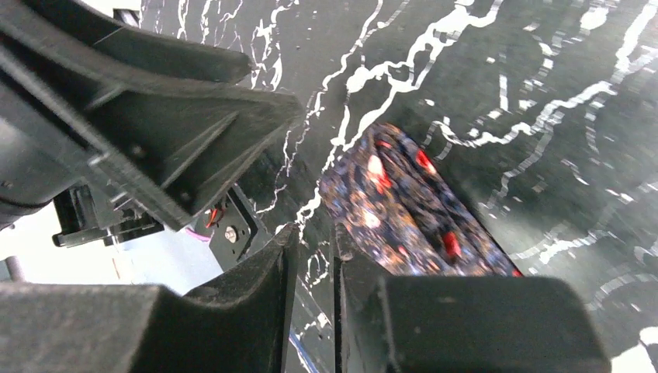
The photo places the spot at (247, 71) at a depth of 9.2 in.
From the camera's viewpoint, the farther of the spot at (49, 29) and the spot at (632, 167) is the spot at (632, 167).
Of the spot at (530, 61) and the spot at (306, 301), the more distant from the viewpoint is the spot at (306, 301).
